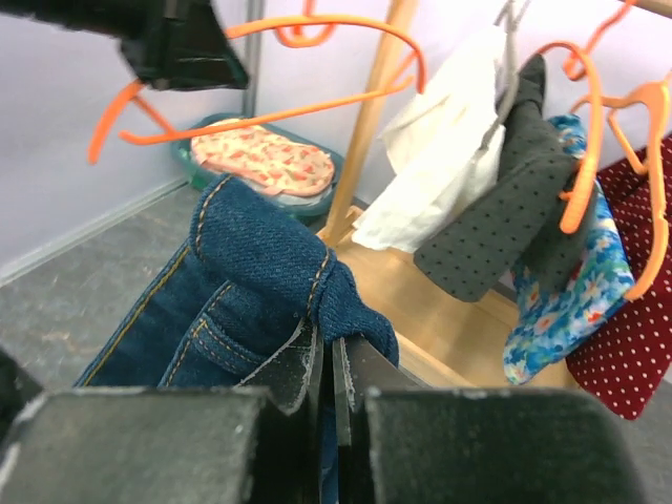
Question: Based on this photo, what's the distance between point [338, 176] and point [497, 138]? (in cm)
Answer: That's roughly 50.8 centimetres.

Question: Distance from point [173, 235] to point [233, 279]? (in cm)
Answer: Best guess: 73.9 centimetres.

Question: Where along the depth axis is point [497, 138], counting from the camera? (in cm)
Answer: It's 43.3 centimetres away.

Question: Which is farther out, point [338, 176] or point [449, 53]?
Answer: Looks like point [338, 176].

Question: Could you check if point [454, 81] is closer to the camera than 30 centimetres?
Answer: No

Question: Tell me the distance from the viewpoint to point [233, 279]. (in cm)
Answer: 11.8 centimetres, roughly.

